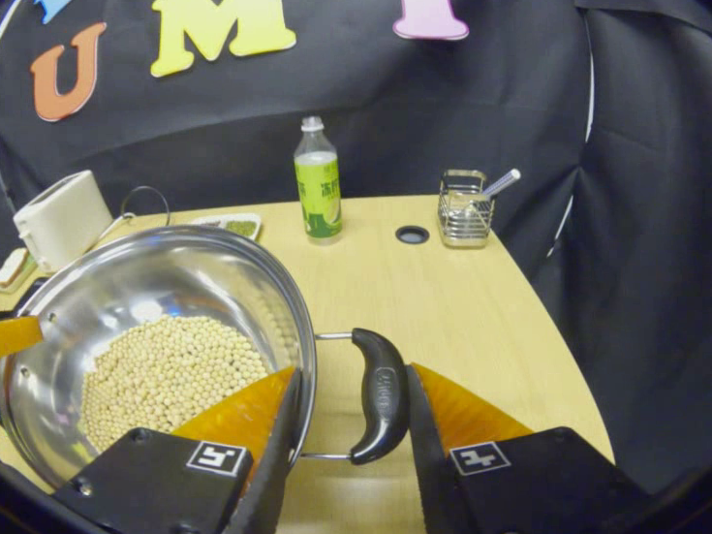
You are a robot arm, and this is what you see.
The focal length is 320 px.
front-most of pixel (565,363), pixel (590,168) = pixel (565,363)
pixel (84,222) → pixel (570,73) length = 1211 mm
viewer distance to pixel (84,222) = 471 mm
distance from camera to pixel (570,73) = 490 mm
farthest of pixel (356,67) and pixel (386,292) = pixel (356,67)
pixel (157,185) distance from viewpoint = 651 mm
